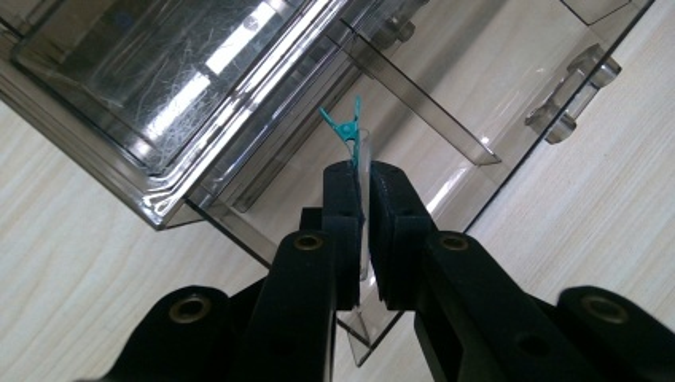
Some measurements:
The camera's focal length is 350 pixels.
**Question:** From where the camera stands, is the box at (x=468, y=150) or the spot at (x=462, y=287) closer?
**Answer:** The spot at (x=462, y=287), I think.

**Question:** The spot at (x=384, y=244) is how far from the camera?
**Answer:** 8.6 centimetres or so.

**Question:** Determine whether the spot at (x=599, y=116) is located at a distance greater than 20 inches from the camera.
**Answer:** No

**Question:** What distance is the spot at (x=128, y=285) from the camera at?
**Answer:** 19.4 centimetres.

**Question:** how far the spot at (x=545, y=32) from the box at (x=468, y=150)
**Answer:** roughly 8.7 centimetres

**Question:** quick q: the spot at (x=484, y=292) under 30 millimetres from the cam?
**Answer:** No

